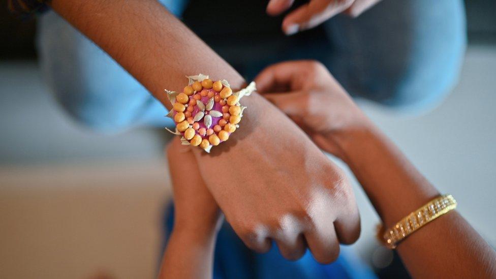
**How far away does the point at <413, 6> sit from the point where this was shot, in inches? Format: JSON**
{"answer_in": 17.7}

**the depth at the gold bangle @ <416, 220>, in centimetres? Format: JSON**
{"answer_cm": 37.3}

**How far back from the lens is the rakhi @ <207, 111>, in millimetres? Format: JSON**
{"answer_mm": 358}

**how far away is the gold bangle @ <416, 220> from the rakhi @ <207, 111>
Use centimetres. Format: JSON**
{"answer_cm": 16.4}

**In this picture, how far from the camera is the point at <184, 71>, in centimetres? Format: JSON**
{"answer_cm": 37.3}

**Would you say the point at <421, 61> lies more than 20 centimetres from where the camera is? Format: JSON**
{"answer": true}

